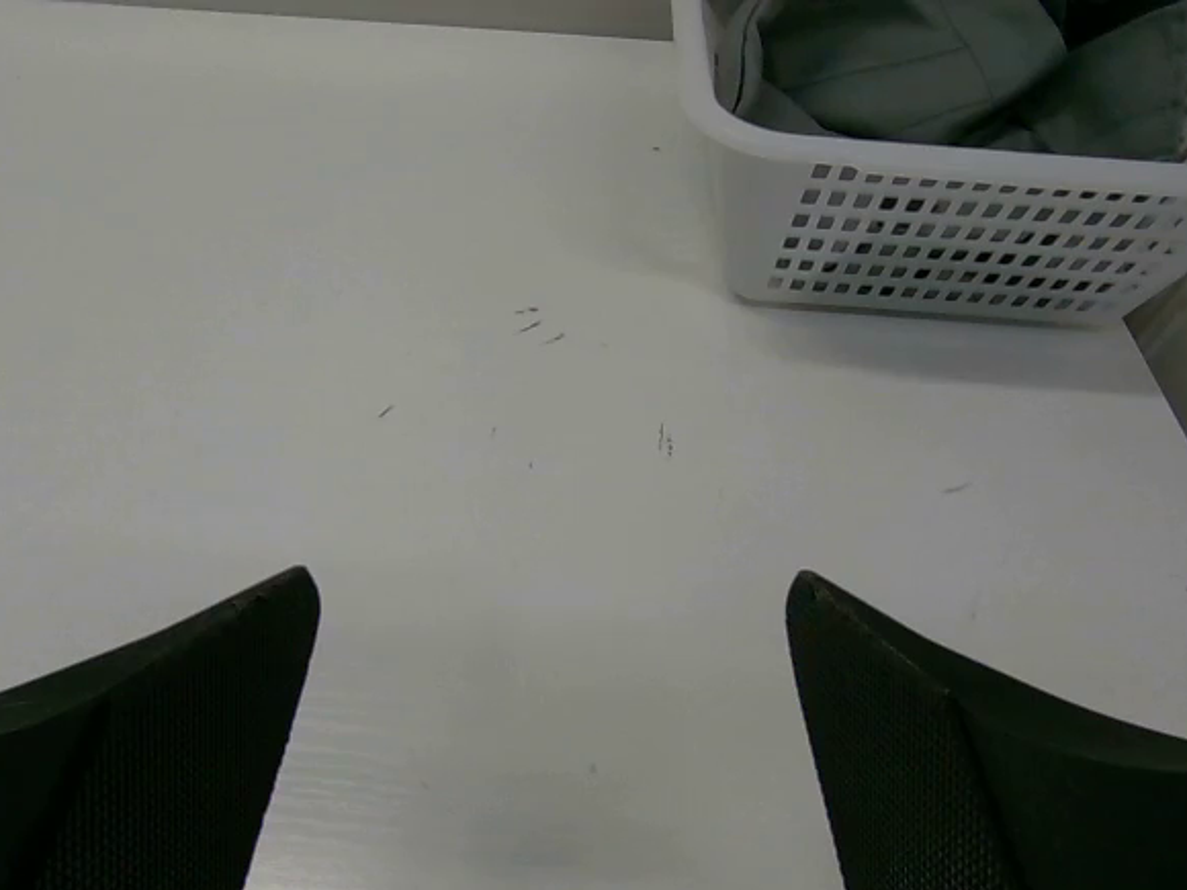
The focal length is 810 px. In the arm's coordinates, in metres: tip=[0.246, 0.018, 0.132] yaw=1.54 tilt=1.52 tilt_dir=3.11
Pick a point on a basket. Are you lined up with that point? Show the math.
Basket: pixel (833, 224)
Spot straight below the gripper: (554, 786)
Gap right in the image ~ 0.108 m
Gap up in the image ~ 0.205 m
Image right, in the arm's axes = (cos(yaw), sin(yaw)) = (cos(1.54), sin(1.54)) = (0.031, 1.000)
Image up, in the arm's axes = (-sin(yaw), cos(yaw)) = (-1.000, 0.031)
Move = gap right * image right + gap up * image up = 0.108 * (0.031, 1.000) + 0.205 * (-1.000, 0.031) = (-0.202, 0.114) m
Goal = tip + move = (0.246, 0.018) + (-0.202, 0.114) = (0.044, 0.132) m
Length of the move = sqrt((-0.202)**2 + 0.114**2) = 0.232 m
Lined up (within 0.02 m)? 0.232 >= 0.02, so no
